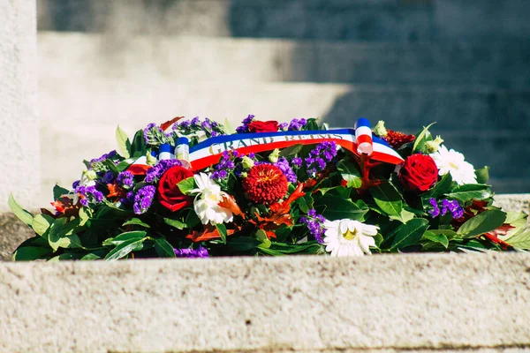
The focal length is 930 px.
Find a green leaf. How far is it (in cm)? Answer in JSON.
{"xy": [482, 223], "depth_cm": 128.9}
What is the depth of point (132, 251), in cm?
125.0
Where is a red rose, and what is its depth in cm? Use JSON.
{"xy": [172, 190], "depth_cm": 123.5}
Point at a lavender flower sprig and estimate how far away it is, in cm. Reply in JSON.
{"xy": [445, 208], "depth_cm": 129.3}
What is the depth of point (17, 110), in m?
1.549
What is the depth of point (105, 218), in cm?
127.3
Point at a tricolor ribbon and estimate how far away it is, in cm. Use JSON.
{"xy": [288, 139], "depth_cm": 130.8}
